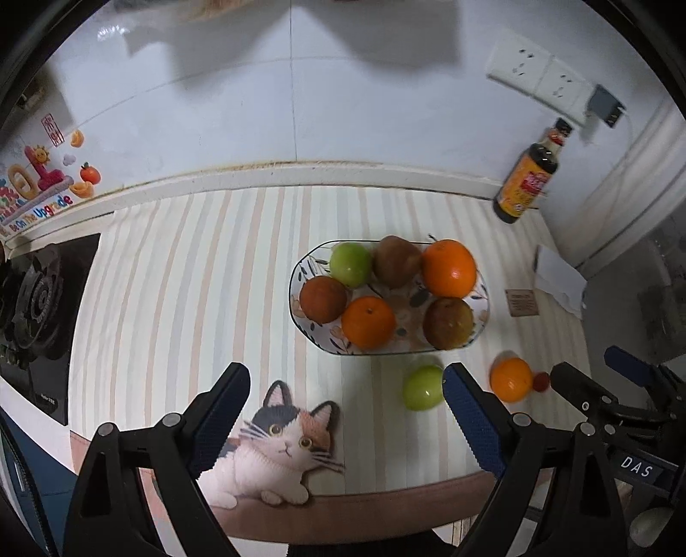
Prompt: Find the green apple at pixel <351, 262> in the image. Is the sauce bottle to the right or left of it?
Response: Right.

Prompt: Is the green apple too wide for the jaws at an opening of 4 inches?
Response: No.

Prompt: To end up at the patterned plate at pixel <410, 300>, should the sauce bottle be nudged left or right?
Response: Left.

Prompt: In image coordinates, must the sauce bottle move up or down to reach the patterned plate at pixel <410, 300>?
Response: Down.

